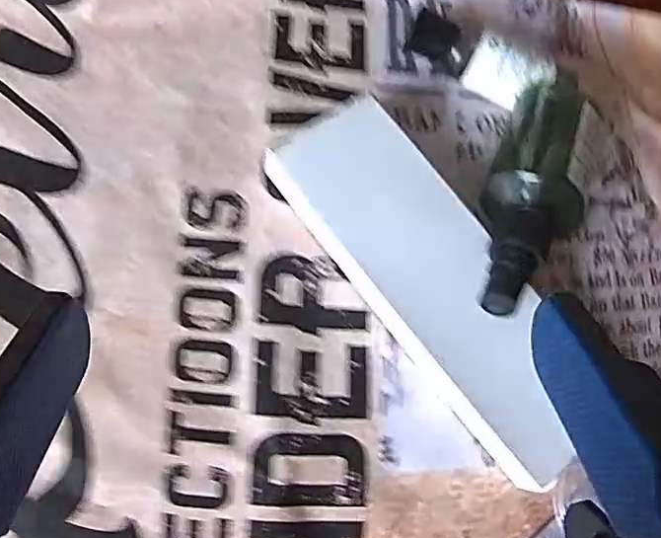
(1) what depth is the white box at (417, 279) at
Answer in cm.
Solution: 20.2 cm.
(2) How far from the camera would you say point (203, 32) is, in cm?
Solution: 22.3 cm.
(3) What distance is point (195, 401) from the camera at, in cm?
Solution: 19.7 cm.
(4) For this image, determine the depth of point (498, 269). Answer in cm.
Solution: 19.5 cm.
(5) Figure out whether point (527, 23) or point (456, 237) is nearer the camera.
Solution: Point (456, 237).
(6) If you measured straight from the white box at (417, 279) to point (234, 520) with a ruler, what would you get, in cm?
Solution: 10.2 cm.
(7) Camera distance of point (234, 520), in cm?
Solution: 19.0 cm.
